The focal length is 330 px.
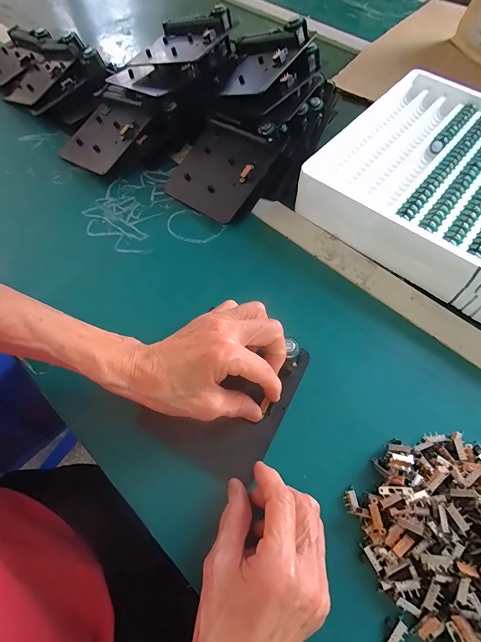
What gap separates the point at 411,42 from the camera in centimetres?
62.5

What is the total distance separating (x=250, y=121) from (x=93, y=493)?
0.518 meters

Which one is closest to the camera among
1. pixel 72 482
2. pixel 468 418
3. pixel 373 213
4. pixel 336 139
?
pixel 468 418

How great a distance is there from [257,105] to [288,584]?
1.470 feet

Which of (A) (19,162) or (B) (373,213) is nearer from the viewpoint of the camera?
(B) (373,213)

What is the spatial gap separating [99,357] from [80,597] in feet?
0.841

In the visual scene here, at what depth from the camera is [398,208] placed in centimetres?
35.3

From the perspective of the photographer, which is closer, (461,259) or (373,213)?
(461,259)

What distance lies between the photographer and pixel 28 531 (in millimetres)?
326

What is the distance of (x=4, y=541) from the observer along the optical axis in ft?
0.994

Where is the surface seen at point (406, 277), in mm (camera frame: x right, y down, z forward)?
(182, -48, 361)

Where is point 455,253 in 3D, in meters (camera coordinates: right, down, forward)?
(0.207, -0.064, 0.317)

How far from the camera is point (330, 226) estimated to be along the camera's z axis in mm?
392

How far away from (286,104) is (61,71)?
1.169ft

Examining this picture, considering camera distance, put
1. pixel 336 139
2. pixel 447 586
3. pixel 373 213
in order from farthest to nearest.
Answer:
pixel 336 139
pixel 373 213
pixel 447 586

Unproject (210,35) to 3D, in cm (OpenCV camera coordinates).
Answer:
(-3.8, -36.6, 42.2)

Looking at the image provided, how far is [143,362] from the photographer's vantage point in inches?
9.62

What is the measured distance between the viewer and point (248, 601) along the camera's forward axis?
18.3 cm

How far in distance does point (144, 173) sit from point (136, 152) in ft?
0.088

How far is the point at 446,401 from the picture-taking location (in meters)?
0.302

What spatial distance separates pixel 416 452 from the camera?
0.855 feet

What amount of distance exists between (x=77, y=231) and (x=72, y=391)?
0.655 ft

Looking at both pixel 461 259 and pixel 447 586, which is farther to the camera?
pixel 461 259
